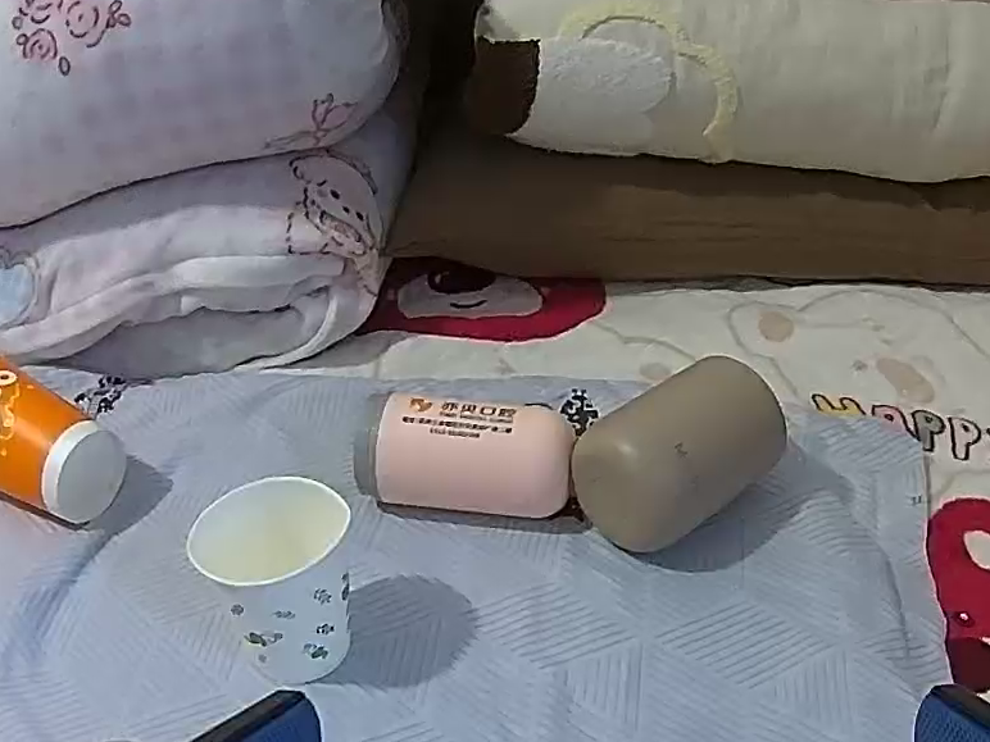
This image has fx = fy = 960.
### Would the pink cup near column 467, row 456 turn out narrow enough for fingers spreading to 7.8 cm?
yes

### In the image, is the white paper cup near column 280, row 574 down or up with respect to the taupe cup near column 679, row 453?
down

### If the camera stays put, does the taupe cup near column 679, row 453 need to go right or left to end up horizontally centred?
left

### right or left: where does the orange cup near column 16, row 449 have to go to get to the white paper cup near column 280, row 574?
right

### In the image, to move the white paper cup near column 280, row 574 to the orange cup near column 16, row 449, is the direction down or up?
up

